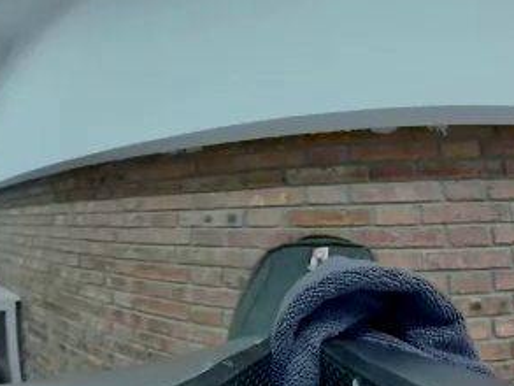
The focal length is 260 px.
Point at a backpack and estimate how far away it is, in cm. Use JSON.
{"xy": [281, 265], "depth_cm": 61.3}
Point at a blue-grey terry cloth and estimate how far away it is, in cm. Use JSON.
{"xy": [351, 299], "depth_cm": 9.9}
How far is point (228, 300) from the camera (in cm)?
73.2
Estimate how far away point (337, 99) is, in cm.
60.6
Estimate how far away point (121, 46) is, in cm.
91.7
